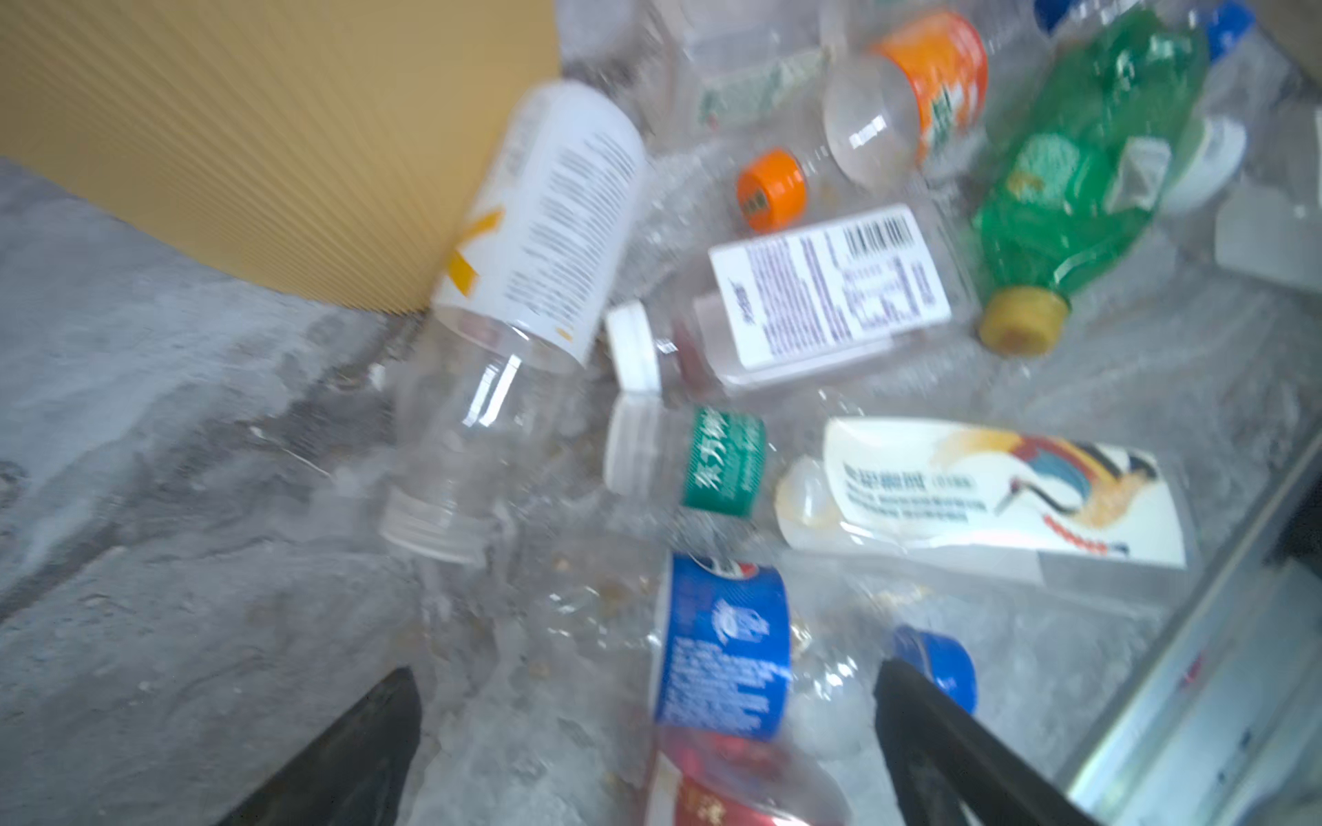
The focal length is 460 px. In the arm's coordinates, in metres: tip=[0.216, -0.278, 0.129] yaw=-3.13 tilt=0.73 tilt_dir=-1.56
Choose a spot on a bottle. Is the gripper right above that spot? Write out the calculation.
Bottle: pixel (507, 336)
Spot straight below the gripper: (651, 635)
Offset right in the picture ≈ -0.053 m
Offset up in the picture ≈ 0.099 m
Picture right, in the arm's axes = (cos(yaw), sin(yaw)) = (cos(-3.13), sin(-3.13)) = (-1.000, -0.012)
Picture up, in the arm's axes = (-sin(yaw), cos(yaw)) = (0.012, -1.000)
Move = offset right * picture right + offset up * picture up = -0.053 * (-1.000, -0.012) + 0.099 * (0.012, -1.000) = (0.054, -0.098) m
Goal = tip + move = (0.216, -0.278) + (0.054, -0.098) = (0.270, -0.376) m
Distance to move = sqrt(0.054^2 + (-0.098)^2) = 0.112 m
Lined up (within 0.02 m)? 0.112 >= 0.02, so no
